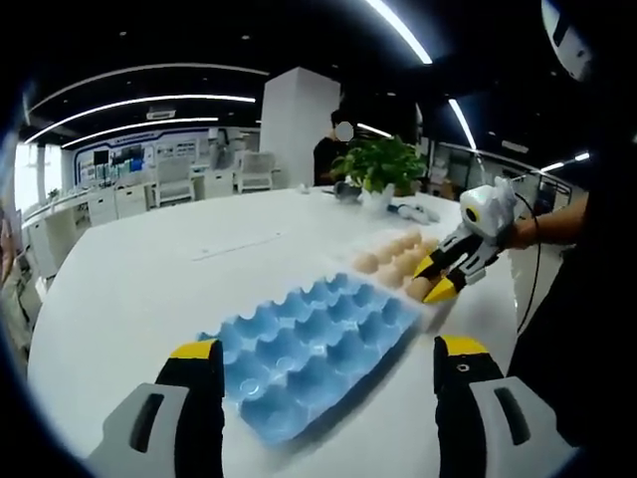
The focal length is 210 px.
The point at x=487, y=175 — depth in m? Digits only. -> 4.39
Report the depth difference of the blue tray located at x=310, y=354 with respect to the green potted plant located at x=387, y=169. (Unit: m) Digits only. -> -0.58
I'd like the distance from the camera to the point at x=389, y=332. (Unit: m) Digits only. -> 0.23
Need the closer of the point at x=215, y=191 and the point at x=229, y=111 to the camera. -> point at x=215, y=191
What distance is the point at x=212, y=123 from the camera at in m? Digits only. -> 5.41
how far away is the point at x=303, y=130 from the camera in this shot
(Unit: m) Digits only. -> 3.04
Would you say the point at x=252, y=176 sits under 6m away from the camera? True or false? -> true
